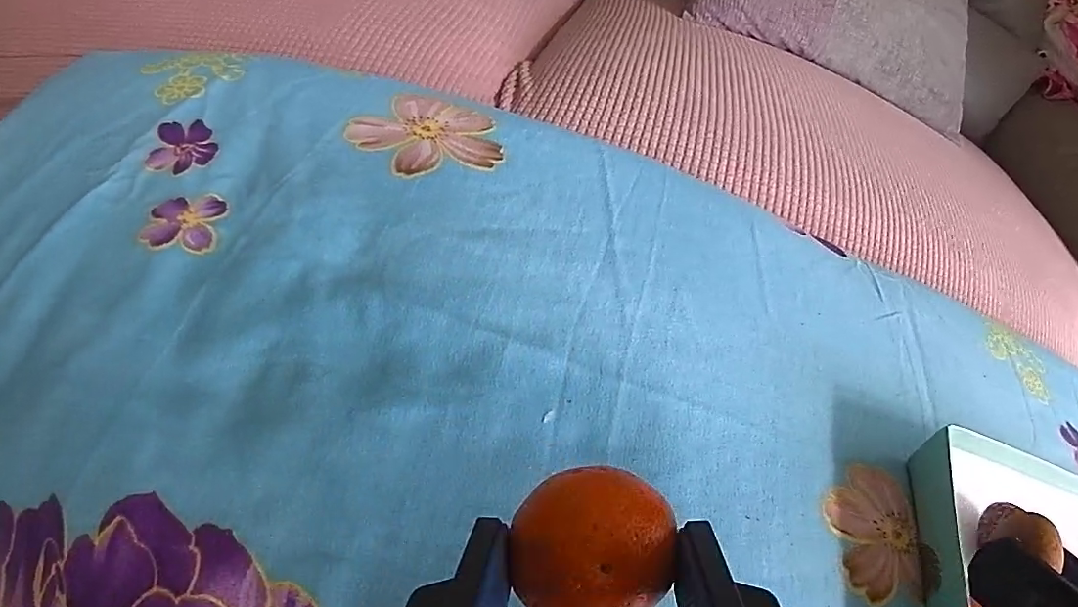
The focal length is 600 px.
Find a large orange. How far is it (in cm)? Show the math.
Pixel: (594, 533)
Edge pixels: (509, 551), (674, 551)
Size in pixels = 674 - 509 = 165 px
Actual size ≈ 3.2 cm
Depth = focal length · actual size / size in pixels = 600 · 3.2 / 165 = 11.6 cm
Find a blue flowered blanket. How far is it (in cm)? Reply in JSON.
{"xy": [197, 369], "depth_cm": 18.3}
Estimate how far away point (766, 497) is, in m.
0.23
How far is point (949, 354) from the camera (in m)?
0.33
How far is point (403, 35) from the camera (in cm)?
39.8
